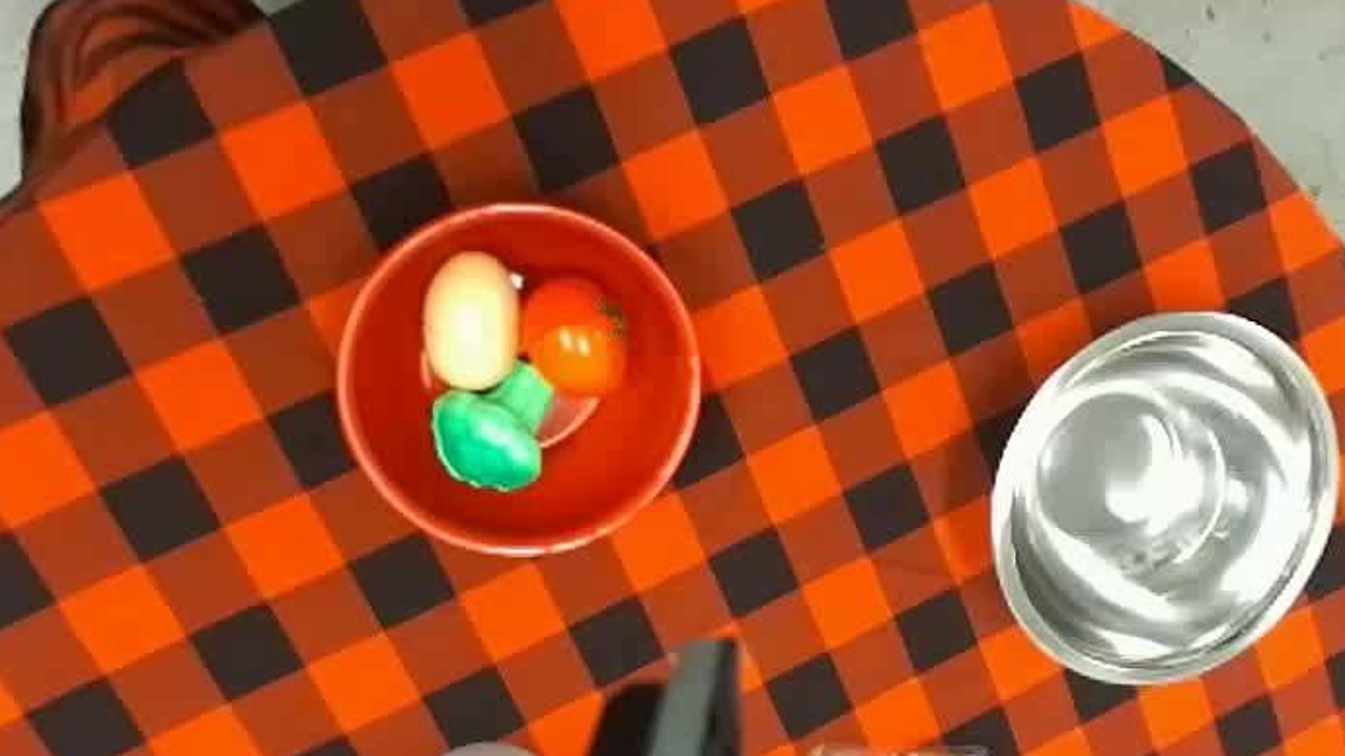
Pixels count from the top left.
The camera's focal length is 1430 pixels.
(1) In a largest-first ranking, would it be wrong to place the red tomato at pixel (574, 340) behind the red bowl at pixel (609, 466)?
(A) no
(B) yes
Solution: A
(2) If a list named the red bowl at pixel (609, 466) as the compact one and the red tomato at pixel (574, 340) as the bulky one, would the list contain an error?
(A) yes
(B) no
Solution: A
